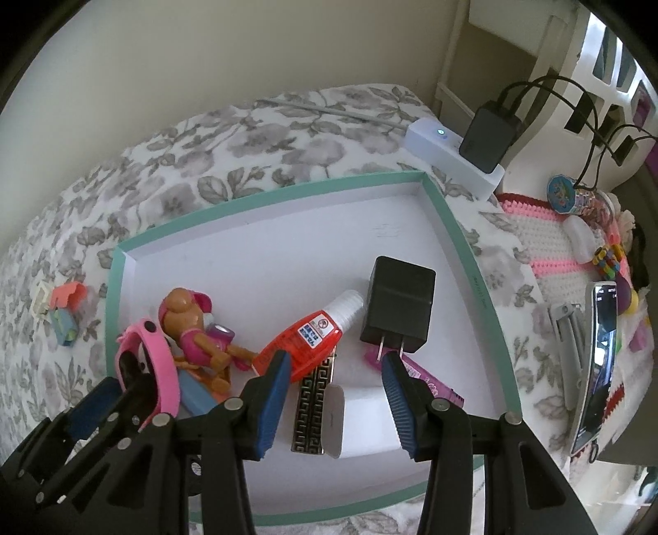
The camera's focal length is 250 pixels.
Find the depth of the patterned lighter at (315, 401). Use cm. A rough figure will do. Number only.
14
How far does the white charger at (362, 420) lie from the point of view of this shot? Use cm. A rough figure will do. Number only.
12
Does the black charger at (399, 305) appear closer to the camera than the white power strip at (448, 161) in this picture?
yes
If I'm looking through this camera, how far away is the brown-and-pink toy pup at (193, 325)? Use cm. A rough figure will do. Number only.
14
